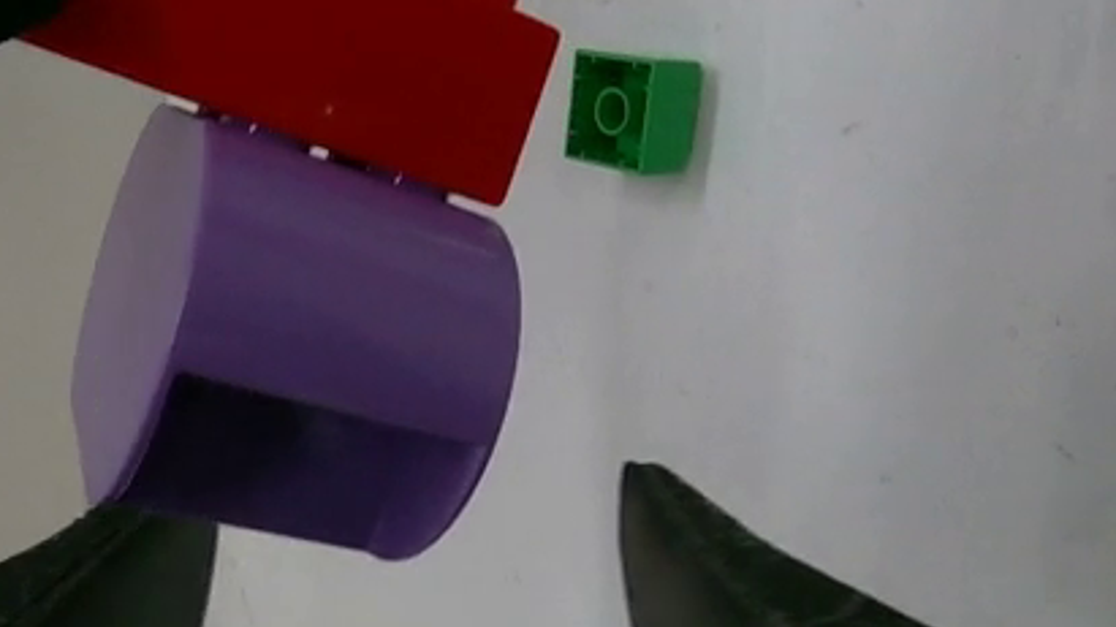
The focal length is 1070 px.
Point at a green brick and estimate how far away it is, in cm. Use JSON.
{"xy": [631, 112], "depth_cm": 29.8}
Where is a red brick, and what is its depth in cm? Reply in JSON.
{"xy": [283, 6], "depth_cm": 9.6}
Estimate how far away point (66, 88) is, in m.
0.555
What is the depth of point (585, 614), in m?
0.375
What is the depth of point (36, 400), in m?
0.578
